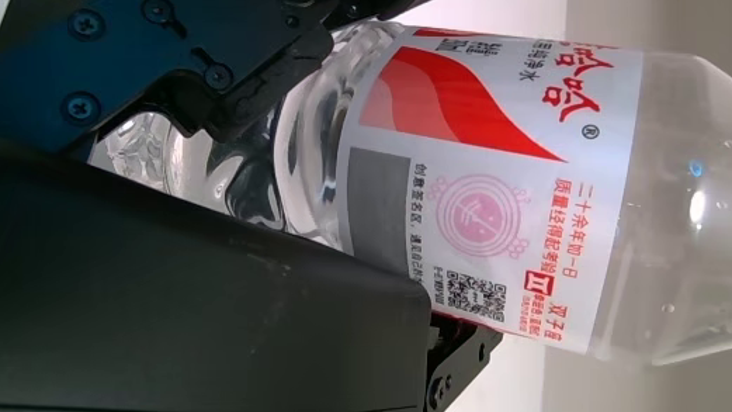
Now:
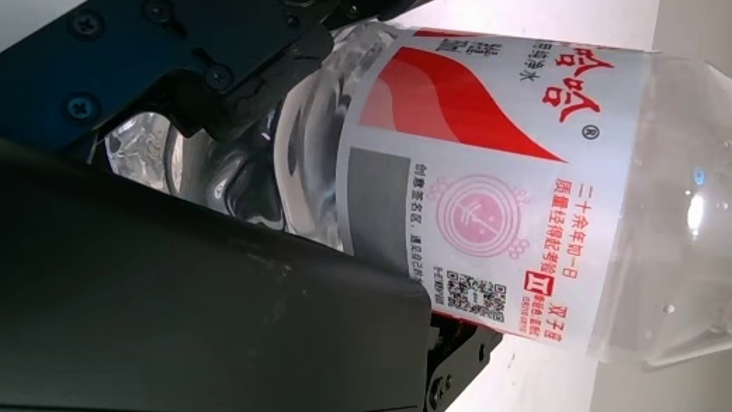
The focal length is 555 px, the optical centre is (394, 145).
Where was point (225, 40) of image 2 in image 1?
on the gripper
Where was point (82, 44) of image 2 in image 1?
on the gripper
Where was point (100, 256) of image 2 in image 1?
on the gripper
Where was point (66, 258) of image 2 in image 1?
on the gripper
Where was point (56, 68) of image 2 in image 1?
on the gripper
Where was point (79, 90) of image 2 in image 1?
on the gripper
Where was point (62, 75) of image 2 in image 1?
on the gripper
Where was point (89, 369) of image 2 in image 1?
on the gripper
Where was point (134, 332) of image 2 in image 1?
on the gripper
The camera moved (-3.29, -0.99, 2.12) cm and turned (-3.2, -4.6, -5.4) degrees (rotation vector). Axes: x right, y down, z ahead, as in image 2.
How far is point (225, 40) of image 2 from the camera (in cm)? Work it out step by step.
Match in image 1: it moves with the camera, so can't triangulate
Depth by eye ≈ 7.7 cm
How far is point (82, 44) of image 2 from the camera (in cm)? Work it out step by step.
Match in image 1: it moves with the camera, so can't triangulate
Depth by eye ≈ 6.9 cm
